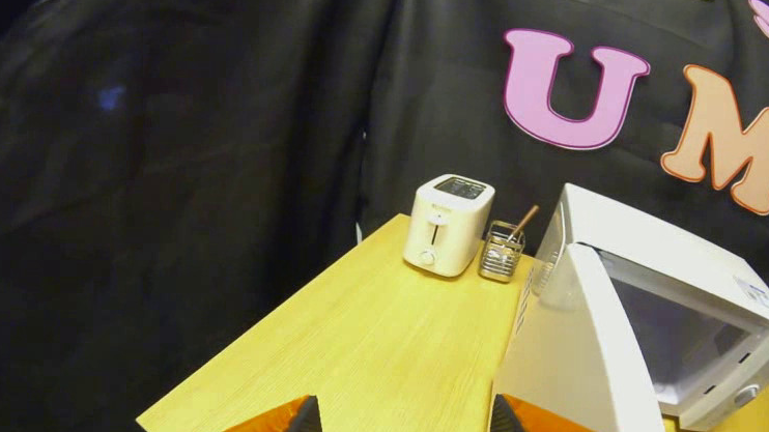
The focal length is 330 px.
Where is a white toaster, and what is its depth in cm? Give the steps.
Position in the image: (448, 225)
Edges: (410, 214), (481, 235)
Span in the image = sqrt((481 - 410)**2 + (235 - 214)**2) = 74 px
Real span ~ 13.7 cm
Distance from the camera = focal length * real span / span in the image = 330 * 13.7 / 74 = 61.1 cm
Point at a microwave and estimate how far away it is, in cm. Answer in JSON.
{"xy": [679, 293], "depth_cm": 25.5}
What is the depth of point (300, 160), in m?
0.66
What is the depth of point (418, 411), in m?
0.36
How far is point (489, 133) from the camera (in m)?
0.73
